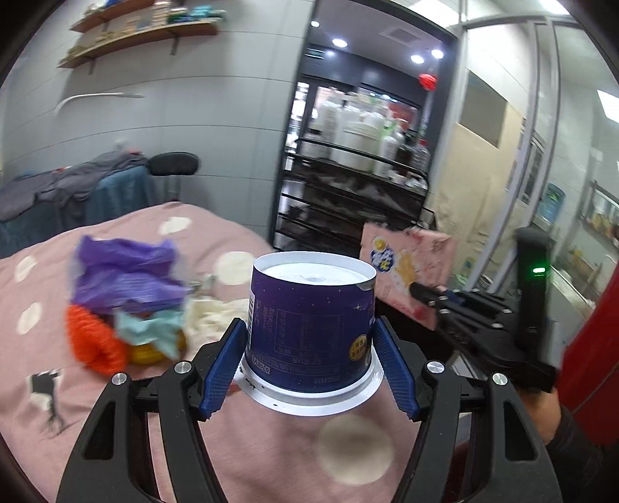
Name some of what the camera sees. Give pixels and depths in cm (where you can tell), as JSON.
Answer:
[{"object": "purple bag", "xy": [123, 274], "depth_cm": 19.8}, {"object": "orange net", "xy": [92, 340]}, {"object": "upside-down purple cup", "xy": [311, 321], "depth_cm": 9.6}, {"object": "pink snack wrapper", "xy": [406, 278]}, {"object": "black wire rack", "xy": [348, 201]}, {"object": "pink spotted table", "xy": [240, 456], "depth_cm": 12.4}]

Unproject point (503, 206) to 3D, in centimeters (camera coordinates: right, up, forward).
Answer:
(96.2, 26.3, 87.2)

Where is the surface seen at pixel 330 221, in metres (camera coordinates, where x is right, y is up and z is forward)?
(0.068, 0.134, 0.833)

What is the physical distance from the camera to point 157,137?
1042 mm

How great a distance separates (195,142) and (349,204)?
0.987 meters

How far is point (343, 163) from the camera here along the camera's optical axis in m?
0.727

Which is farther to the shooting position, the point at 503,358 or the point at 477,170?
the point at 477,170

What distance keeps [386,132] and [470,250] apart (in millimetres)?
1707

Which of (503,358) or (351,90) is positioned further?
(351,90)

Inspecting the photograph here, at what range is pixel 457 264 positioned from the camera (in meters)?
1.890

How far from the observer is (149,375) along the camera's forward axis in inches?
7.77

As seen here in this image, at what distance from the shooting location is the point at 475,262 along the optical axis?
192.3 centimetres

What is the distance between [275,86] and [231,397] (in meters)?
1.361

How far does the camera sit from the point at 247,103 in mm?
1055

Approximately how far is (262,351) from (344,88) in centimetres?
463.5

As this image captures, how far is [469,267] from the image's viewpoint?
194.9 centimetres

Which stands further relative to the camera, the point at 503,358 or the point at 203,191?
the point at 203,191

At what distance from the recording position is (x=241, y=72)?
0.946m
